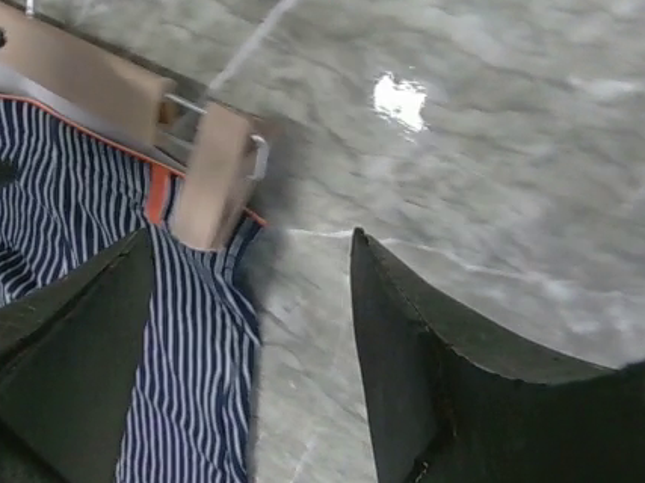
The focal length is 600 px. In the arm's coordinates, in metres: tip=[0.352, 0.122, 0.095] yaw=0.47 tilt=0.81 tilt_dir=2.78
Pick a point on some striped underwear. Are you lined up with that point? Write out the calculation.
Striped underwear: at (82, 190)
Spot straight below the gripper: (390, 164)
Offset right in the picture ~ -0.167 m
Offset up in the picture ~ -0.041 m
Picture right, in the arm's axes = (cos(yaw), sin(yaw)) = (cos(0.47), sin(0.47)) = (0.892, 0.453)
Picture up, in the arm's axes = (-sin(yaw), cos(yaw)) = (-0.453, 0.892)
Move = offset right * picture right + offset up * picture up = -0.167 * (0.892, 0.453) + (-0.041) * (-0.453, 0.892) = (-0.130, -0.112) m
Target = tip + move = (0.352, 0.122) + (-0.130, -0.112) = (0.222, 0.010) m
Length of the move = sqrt((-0.130)**2 + (-0.112)**2) = 0.172 m
Lined up (within 0.02 m)? 0.172 >= 0.02, so no
